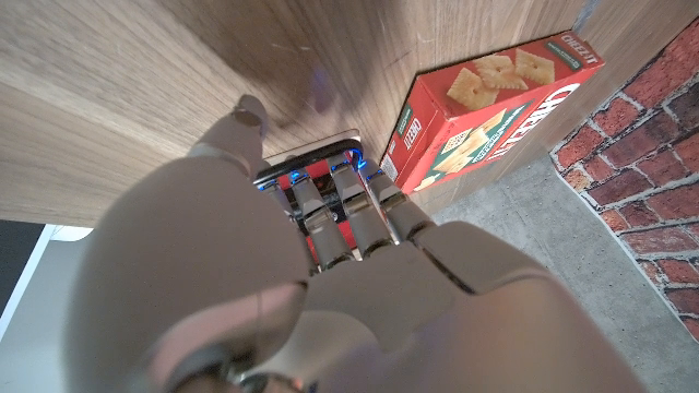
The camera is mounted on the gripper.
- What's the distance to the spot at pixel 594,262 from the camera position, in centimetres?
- roughly 77.2 cm
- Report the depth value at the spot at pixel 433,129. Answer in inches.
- roughly 8.3 in
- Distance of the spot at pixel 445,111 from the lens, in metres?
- roughly 0.195 m
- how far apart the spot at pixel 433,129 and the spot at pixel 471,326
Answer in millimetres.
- roughly 182 mm
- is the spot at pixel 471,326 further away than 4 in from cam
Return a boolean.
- false
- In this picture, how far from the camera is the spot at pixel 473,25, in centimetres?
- roughly 19.2 cm
